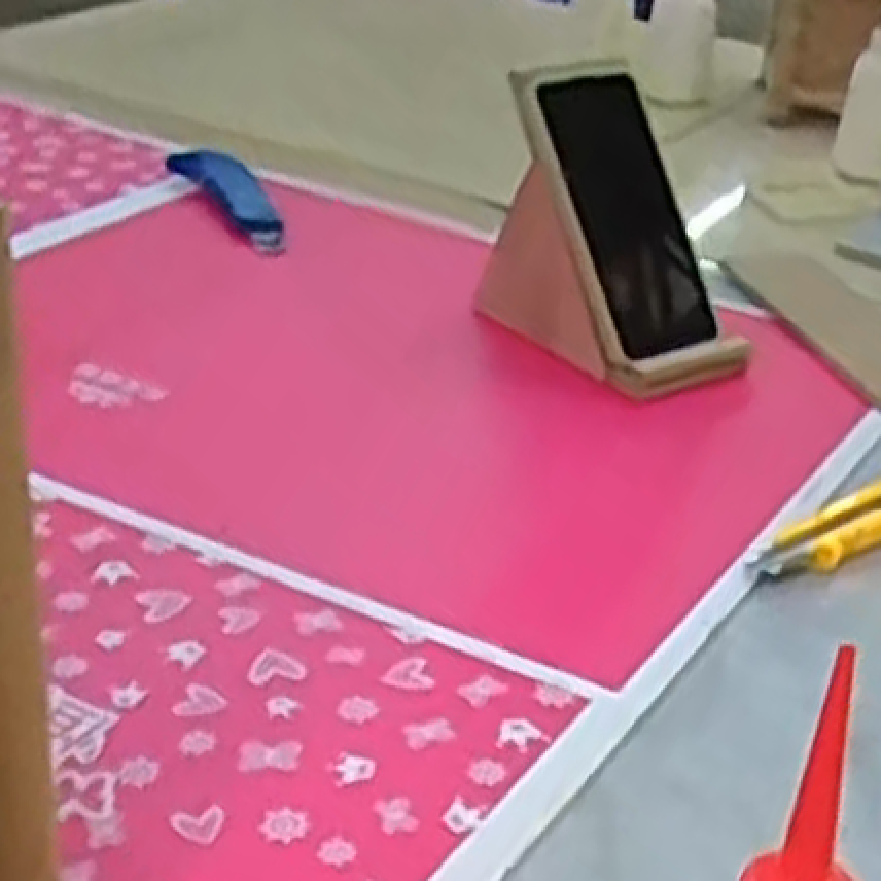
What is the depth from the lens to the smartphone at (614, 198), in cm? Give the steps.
Edges: (581, 75), (676, 350)
Physical span across the view ≈ 16.4 cm
Span in the image = sqrt((676 - 581)^2 + (350 - 75)^2) = 291 px
Focal length ≈ 1570 px
Depth = focal length * physical span / span in the image = 1570 * 16.4 / 291 = 88.5 cm
